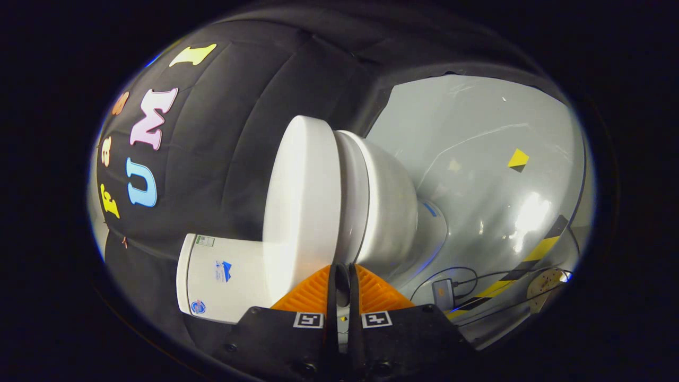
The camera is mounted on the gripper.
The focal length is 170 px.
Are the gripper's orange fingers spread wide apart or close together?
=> The orange fingers are close together.
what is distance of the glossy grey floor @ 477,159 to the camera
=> Somewhere near 32.1 cm.
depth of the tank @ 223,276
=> About 30.9 cm.
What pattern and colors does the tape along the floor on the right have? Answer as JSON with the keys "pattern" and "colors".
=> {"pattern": "diagonal stripes", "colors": ["yellow", "black"]}
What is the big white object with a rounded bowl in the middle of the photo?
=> A toilet
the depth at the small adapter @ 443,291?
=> Depth: 29.0 cm.
